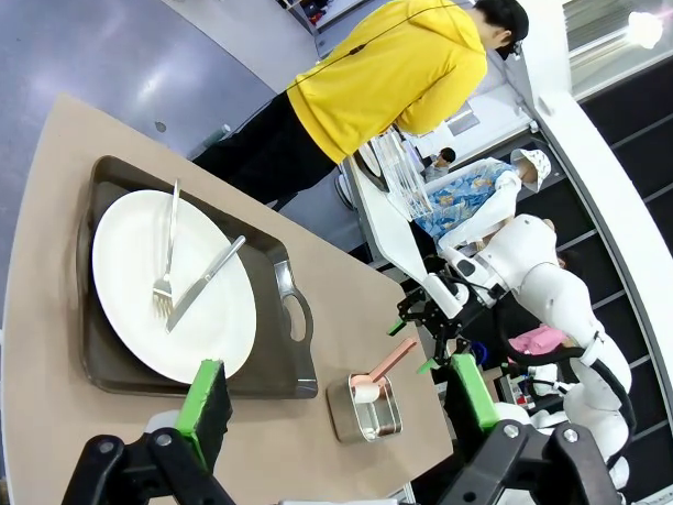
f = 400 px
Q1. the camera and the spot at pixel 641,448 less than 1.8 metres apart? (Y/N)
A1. N

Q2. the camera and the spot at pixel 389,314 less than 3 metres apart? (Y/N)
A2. Y

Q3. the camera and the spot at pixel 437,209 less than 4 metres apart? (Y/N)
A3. Y

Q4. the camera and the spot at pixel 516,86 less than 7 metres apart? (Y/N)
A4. Y

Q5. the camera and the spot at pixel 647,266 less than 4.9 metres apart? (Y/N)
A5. Y

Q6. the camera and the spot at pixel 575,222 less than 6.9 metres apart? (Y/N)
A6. Y

